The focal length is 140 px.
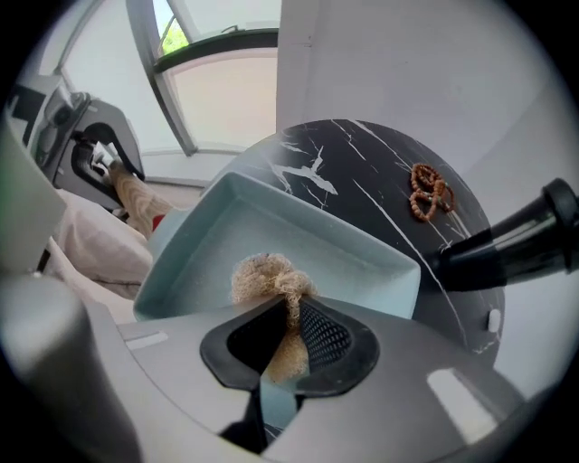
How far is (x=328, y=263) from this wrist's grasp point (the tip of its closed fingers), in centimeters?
5.1

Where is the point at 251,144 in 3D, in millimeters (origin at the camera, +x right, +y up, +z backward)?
(-338, 713, -1032)

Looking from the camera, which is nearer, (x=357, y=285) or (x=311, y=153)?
(x=357, y=285)

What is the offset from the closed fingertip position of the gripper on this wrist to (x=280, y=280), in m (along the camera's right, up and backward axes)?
(-0.002, 0.008, -0.006)

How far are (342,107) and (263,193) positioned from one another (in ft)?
1.83

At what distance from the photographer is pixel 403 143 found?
0.791ft

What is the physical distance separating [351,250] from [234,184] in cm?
13.4

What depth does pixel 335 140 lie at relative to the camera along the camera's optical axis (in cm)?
20.8

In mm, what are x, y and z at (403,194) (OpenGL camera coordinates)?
(174, 51, -172)

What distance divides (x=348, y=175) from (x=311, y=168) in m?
0.05

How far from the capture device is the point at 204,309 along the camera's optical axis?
4.01 inches

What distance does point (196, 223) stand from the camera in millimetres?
111

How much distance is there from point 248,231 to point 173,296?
102 millimetres

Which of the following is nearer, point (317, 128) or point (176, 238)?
point (176, 238)

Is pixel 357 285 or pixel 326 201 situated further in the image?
pixel 326 201

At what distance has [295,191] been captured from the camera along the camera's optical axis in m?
0.16

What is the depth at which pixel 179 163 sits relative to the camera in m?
1.02

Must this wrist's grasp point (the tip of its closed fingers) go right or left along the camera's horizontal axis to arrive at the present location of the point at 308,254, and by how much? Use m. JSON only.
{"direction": "right", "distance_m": 0.023}

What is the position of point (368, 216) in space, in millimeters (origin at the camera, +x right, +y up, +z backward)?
(94, 14, -152)

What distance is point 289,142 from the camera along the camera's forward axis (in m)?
0.20

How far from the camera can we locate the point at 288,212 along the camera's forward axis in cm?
12.8

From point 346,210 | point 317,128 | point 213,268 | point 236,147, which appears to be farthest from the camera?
point 236,147

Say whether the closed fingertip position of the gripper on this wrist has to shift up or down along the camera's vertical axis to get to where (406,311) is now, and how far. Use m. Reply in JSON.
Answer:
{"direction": "down", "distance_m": 0.033}

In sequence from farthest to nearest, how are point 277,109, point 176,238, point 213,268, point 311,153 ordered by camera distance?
point 277,109 → point 311,153 → point 213,268 → point 176,238

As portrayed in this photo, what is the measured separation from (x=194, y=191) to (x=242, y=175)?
123.2 centimetres

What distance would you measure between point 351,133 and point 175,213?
0.31m

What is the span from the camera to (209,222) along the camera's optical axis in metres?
0.12
